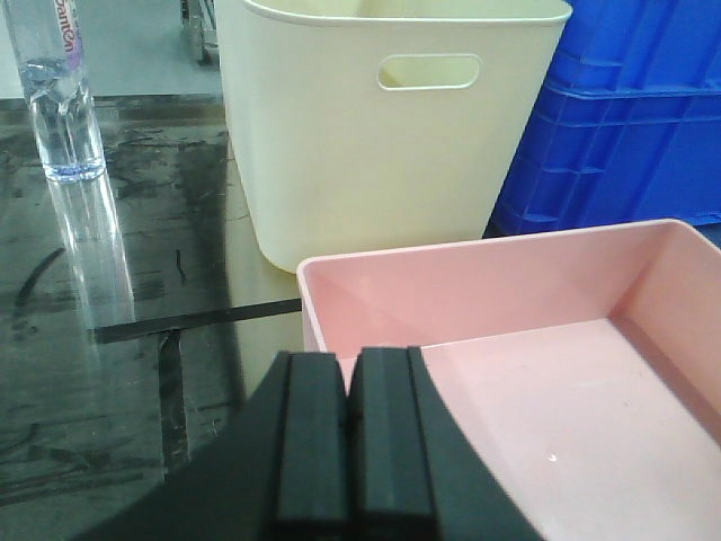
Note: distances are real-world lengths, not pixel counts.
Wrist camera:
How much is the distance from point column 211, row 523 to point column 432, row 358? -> Approx. 39.1 centimeters.
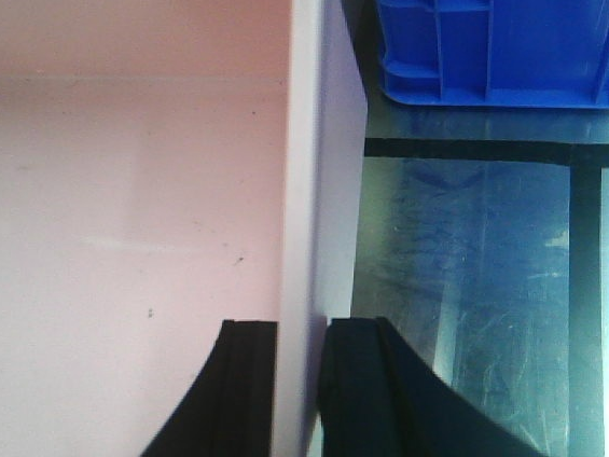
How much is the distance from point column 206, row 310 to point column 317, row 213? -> Approx. 10.0 centimeters.
